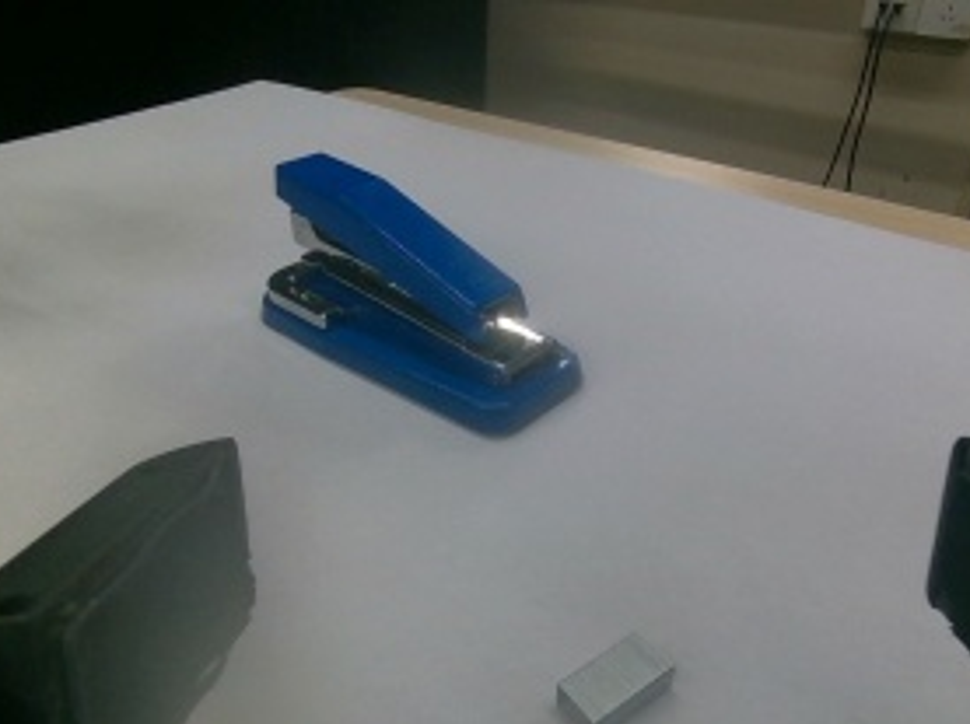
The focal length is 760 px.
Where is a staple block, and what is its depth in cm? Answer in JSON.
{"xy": [614, 680], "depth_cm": 16.7}
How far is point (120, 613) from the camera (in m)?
0.065
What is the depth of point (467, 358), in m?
0.254
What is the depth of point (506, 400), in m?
0.246
